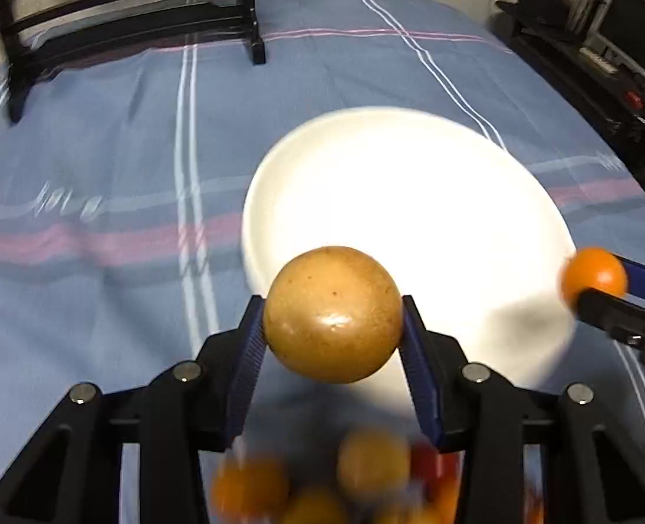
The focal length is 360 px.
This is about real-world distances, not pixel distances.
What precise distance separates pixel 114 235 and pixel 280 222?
0.131m

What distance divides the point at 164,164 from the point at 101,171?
0.062 m

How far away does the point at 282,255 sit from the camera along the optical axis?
241 millimetres

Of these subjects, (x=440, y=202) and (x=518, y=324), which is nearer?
(x=518, y=324)

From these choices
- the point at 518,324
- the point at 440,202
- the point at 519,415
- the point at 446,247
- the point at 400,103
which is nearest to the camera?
the point at 519,415

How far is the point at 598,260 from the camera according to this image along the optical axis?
14.6 cm

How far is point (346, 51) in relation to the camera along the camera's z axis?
411mm

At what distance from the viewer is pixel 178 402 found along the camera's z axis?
0.067 meters

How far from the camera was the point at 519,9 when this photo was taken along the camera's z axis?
891mm

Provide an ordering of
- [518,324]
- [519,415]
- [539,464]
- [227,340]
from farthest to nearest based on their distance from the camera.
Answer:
[518,324], [539,464], [227,340], [519,415]

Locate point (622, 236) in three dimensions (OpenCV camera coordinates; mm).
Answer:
(318, -14, 289)

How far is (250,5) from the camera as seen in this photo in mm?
374

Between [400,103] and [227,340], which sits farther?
[400,103]

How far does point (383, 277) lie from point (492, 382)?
50mm

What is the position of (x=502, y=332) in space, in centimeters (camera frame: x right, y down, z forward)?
(12.6, 5.3, 23.2)

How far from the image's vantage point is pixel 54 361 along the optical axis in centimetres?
18.4

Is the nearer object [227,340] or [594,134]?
[227,340]

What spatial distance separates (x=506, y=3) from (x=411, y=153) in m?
1.182

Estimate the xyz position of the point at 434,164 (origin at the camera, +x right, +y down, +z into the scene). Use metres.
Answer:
(0.101, -0.086, 0.305)

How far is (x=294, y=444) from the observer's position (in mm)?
188

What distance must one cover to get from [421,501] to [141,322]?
197 millimetres

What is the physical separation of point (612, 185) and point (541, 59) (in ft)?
2.841

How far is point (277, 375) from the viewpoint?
0.211m
